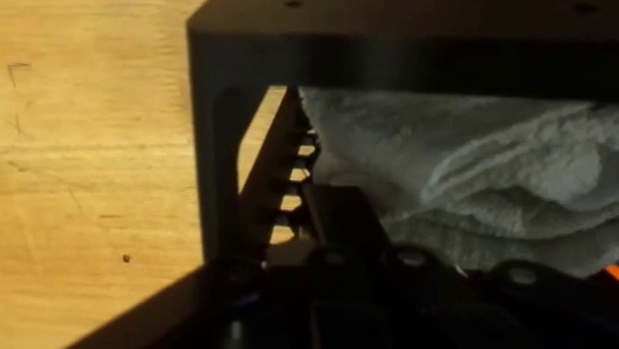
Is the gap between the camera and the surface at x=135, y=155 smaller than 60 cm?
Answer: yes
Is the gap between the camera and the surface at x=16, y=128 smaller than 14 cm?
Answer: no
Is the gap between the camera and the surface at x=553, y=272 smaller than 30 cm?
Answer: yes
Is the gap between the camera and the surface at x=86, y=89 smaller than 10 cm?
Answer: no
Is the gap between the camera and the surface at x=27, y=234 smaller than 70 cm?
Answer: yes
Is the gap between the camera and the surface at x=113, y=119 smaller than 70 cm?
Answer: yes
